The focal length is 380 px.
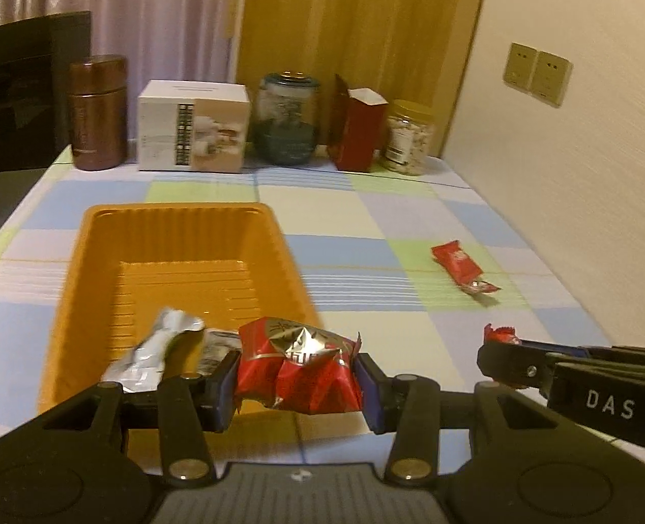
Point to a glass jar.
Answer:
[288, 119]

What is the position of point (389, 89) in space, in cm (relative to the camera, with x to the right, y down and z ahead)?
(14.8, -37.3, 75.7)

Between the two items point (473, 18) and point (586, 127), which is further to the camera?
point (473, 18)

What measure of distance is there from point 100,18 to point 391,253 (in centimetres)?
146.3

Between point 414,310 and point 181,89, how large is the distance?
515mm

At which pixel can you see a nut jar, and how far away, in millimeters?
(409,137), 708 millimeters

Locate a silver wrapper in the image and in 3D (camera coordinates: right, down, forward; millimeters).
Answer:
[153, 353], at (-135, 73, 277)

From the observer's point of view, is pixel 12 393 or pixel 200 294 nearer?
pixel 12 393

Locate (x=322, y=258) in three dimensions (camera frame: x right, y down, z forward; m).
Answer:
(0.000, -0.004, 0.476)

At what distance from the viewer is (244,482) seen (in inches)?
2.21

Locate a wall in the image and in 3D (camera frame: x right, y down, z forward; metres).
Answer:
(590, 150), at (0.424, -0.175, 0.470)

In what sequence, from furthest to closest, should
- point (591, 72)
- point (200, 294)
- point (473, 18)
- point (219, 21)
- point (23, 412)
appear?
point (219, 21), point (473, 18), point (591, 72), point (200, 294), point (23, 412)

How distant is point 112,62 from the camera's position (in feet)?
1.60

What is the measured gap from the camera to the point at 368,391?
11.7cm

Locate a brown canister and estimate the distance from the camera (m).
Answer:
[99, 114], 0.518 m

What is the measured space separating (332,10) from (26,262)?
677 mm

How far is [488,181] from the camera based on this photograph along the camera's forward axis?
0.73m

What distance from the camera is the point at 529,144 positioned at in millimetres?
603

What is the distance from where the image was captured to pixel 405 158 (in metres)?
0.73

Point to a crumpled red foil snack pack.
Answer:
(298, 371)

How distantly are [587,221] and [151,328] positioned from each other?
2.010ft

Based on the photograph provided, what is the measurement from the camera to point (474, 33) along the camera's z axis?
703 millimetres

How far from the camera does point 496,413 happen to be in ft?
0.26
